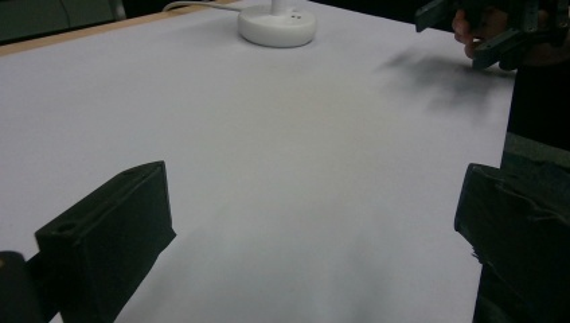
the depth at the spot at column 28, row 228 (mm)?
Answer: Close to 169 millimetres.
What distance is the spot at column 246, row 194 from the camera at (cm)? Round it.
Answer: It's about 20 centimetres away.
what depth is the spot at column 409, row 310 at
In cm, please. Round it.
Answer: The spot at column 409, row 310 sits about 15 centimetres away.
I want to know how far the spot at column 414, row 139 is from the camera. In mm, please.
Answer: The spot at column 414, row 139 sits about 263 millimetres away.
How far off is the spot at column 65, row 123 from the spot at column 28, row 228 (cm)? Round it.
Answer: Estimated: 11 centimetres.
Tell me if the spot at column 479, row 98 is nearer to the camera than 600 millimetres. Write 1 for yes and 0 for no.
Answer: 1
